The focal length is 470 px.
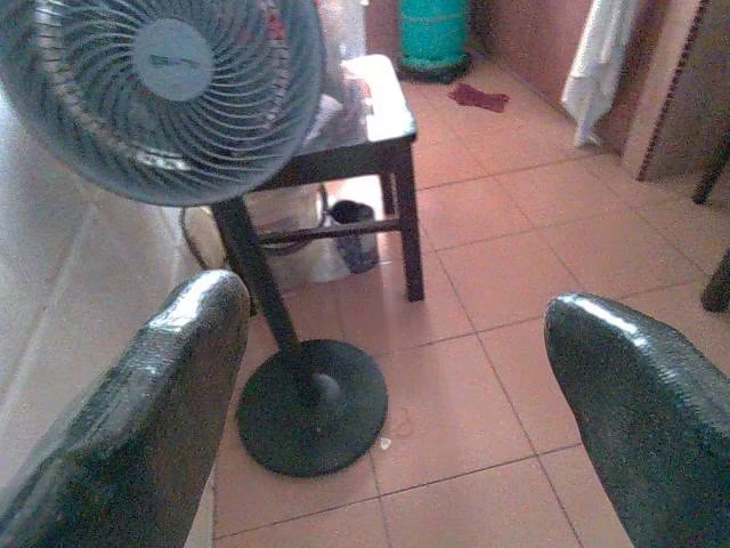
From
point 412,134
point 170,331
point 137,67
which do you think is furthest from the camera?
point 412,134

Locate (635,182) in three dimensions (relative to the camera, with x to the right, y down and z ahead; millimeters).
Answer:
(751, -254, 1318)

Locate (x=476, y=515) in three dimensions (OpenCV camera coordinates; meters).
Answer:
(0.170, 0.391, 0.747)

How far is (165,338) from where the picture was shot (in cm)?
7.0

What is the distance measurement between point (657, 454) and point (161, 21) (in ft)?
1.35

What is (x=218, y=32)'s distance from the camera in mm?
372

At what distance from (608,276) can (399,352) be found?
51.9 cm

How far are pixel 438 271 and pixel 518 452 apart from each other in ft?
1.53

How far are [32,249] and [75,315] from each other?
0.08 metres

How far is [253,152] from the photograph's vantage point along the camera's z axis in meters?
0.43

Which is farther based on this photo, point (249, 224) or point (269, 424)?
point (269, 424)

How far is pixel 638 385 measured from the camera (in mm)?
71

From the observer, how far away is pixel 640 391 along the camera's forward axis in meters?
0.07

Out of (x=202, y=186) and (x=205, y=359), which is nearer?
(x=205, y=359)

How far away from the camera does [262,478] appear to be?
32.30 inches

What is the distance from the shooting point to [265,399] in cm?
90.4

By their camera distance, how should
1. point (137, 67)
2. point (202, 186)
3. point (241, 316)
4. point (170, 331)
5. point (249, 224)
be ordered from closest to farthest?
point (170, 331) → point (241, 316) → point (137, 67) → point (202, 186) → point (249, 224)

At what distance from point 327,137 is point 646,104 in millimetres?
962

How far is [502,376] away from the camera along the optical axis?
2.998 ft

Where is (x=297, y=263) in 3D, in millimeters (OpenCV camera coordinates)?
(-168, -20, 1070)

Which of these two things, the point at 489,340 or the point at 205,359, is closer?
the point at 205,359

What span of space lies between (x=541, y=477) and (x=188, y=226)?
814 mm

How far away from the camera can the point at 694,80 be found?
1.15m
